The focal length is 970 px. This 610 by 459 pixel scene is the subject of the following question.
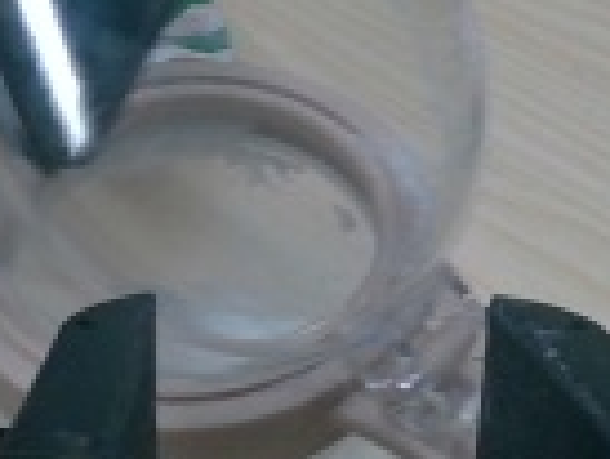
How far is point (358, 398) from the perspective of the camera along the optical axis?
0.140 m

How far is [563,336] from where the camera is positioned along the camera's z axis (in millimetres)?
94

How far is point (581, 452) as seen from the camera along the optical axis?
3.14 inches

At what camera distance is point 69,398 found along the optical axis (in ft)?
0.256

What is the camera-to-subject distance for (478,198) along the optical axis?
0.292 m

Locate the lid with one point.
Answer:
(189, 91)

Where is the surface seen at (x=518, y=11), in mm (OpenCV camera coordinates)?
(75, -76, 355)

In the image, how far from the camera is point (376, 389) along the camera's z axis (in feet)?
0.452

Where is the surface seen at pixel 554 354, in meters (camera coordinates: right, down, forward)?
(0.023, 0.012, 0.090)

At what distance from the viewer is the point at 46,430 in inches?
2.85

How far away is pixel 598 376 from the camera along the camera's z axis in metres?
0.086
